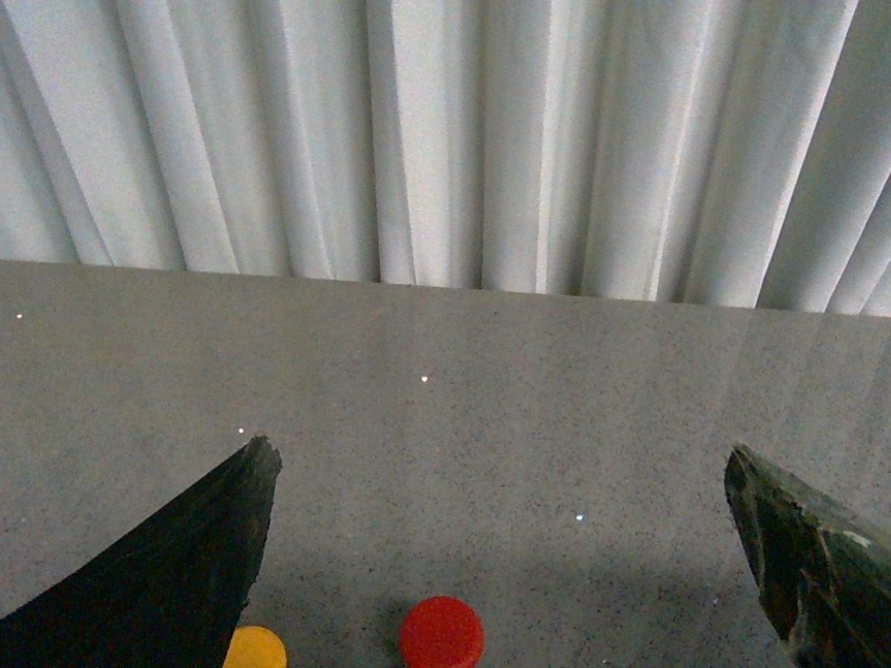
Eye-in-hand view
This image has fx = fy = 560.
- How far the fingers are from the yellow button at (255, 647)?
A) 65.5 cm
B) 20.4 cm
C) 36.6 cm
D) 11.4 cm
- B
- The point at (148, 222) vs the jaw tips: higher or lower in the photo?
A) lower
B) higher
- B
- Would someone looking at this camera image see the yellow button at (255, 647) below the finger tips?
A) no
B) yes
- B
